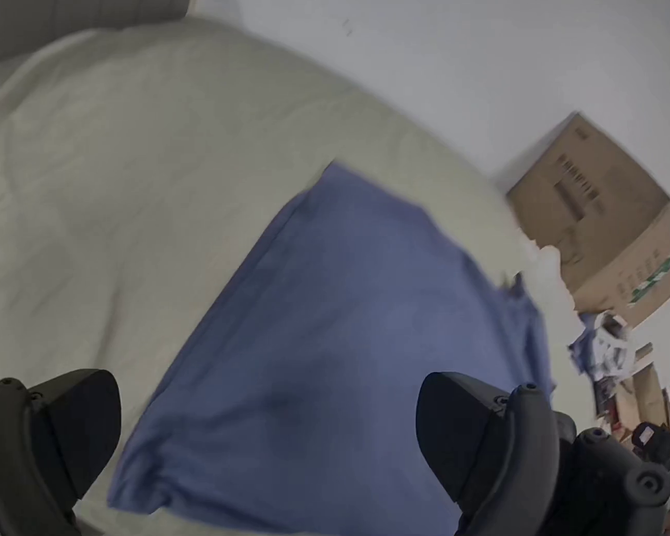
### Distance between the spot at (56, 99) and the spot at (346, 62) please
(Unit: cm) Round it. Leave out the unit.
94

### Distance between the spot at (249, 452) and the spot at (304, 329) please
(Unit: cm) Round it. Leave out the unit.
12

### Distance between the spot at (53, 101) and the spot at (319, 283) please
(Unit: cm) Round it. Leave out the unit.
46

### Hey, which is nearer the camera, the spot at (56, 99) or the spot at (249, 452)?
spot at (249, 452)

